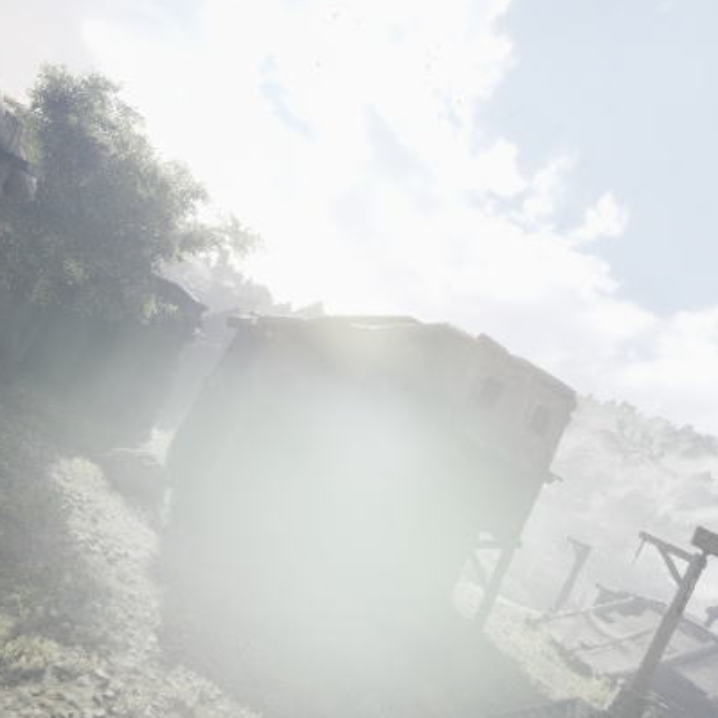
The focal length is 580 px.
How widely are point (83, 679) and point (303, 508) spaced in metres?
14.3

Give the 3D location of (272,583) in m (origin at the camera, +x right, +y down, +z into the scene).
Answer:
(-2.43, 6.38, 16.10)

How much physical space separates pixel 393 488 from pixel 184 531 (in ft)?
23.4

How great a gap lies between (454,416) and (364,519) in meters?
4.89

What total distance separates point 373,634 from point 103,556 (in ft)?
27.0

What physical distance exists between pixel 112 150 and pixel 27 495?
35.3 ft

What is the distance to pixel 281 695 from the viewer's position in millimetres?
11180

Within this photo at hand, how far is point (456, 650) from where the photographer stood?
62.0ft

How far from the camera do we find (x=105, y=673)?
9.24 metres

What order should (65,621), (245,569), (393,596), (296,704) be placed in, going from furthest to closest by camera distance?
(393,596), (245,569), (296,704), (65,621)

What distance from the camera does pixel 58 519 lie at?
484 inches

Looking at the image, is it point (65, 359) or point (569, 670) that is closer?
point (569, 670)

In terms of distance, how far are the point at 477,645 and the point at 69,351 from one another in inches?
844

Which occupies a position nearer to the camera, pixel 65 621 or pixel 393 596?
pixel 65 621

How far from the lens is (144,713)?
28.2 feet

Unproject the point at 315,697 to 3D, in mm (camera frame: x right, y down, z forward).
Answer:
(-881, 7002, 11678)

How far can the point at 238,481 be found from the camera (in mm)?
22945

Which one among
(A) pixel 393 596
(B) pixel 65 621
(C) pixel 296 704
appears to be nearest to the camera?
(B) pixel 65 621

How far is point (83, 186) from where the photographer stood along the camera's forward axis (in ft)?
63.2

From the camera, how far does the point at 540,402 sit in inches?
768

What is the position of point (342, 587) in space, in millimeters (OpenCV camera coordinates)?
(-494, 7227, 17912)

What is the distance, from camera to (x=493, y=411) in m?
18.8

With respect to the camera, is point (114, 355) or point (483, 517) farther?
point (114, 355)
